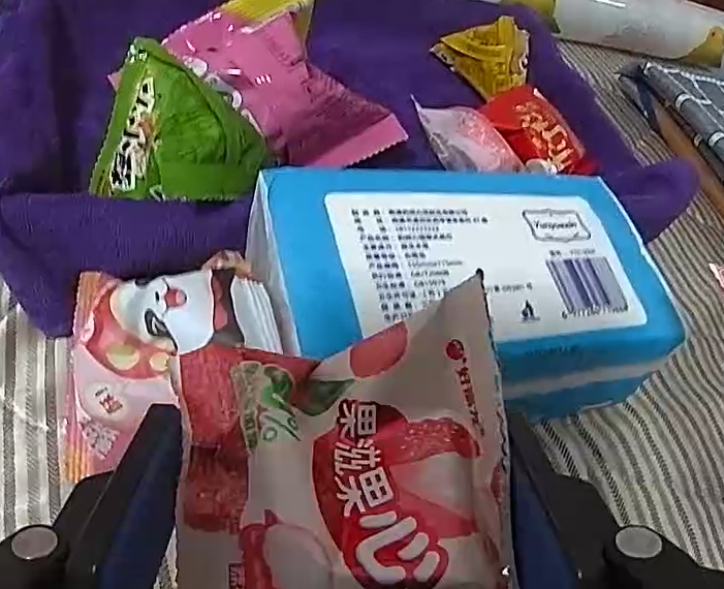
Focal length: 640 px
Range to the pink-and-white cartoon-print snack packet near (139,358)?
about 7.1 inches
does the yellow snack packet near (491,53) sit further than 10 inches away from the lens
yes
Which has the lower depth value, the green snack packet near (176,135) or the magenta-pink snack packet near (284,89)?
the green snack packet
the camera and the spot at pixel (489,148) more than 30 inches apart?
no
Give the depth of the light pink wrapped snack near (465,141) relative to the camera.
about 12.5 inches
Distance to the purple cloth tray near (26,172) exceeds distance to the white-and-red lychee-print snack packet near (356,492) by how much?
about 4.3 inches
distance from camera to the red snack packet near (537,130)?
about 13.2 inches
